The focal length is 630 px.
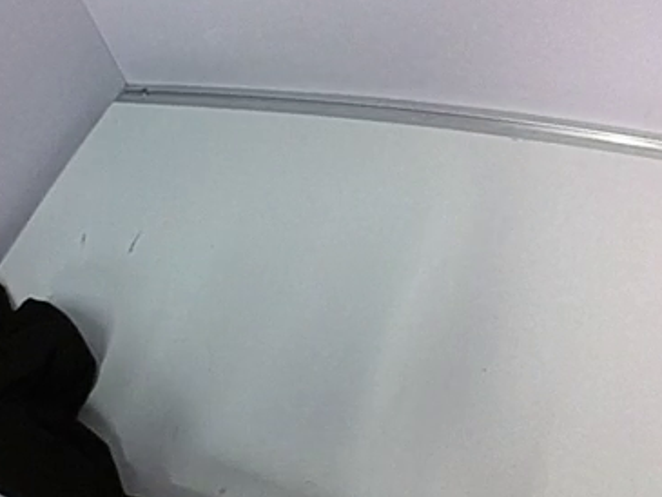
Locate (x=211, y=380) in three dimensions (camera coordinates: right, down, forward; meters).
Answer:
(-0.091, 0.102, 0.470)

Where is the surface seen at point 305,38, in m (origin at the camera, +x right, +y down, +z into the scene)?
(-0.023, -0.214, 0.615)

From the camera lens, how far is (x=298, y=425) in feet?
1.429

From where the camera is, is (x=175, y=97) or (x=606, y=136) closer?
(x=606, y=136)

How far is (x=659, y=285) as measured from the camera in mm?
443

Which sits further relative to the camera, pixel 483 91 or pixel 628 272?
pixel 483 91

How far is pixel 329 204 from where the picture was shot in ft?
1.818

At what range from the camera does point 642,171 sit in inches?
20.05

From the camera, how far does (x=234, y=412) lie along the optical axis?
0.449 metres

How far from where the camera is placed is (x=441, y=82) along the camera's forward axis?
601 millimetres

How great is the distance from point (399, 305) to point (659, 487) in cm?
23.6

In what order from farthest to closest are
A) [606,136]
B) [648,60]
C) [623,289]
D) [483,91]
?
[483,91] > [606,136] > [648,60] > [623,289]

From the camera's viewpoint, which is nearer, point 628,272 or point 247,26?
point 628,272

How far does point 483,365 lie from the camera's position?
1.433 feet

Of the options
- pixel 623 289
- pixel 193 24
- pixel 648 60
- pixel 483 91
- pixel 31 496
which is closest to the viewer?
pixel 31 496

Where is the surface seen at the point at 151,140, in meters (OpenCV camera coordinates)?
(-0.196, -0.119, 0.661)

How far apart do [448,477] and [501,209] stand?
0.753 ft

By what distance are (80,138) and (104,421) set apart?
382 millimetres

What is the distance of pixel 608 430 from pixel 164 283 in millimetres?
380

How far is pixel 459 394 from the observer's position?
1.403 ft

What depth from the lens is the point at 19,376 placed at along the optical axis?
0.418 m

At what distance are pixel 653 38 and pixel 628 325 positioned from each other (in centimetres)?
24.3

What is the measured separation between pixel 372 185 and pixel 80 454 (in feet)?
1.089
